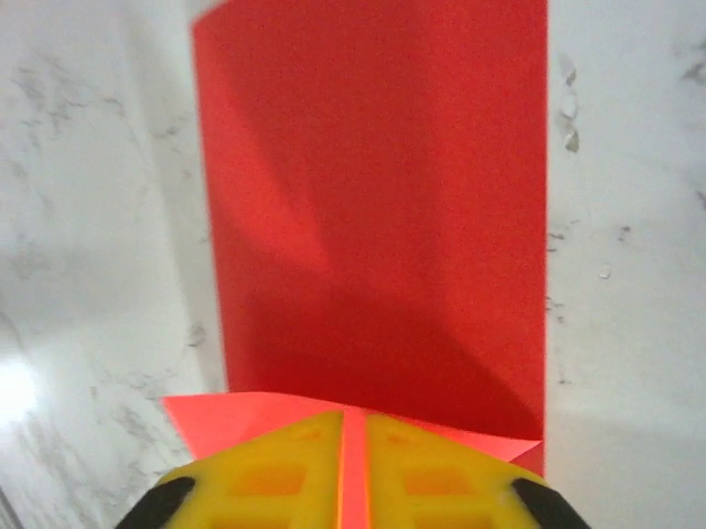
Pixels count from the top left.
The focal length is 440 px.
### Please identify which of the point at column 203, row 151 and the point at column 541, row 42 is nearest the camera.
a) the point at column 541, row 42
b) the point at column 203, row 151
a

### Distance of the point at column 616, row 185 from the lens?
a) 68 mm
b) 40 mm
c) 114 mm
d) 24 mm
a

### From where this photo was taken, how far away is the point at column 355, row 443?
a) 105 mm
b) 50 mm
a

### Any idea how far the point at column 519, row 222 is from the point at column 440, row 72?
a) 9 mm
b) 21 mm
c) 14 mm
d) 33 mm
d

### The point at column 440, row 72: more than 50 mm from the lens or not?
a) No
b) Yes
b

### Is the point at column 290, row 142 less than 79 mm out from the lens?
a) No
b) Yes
a

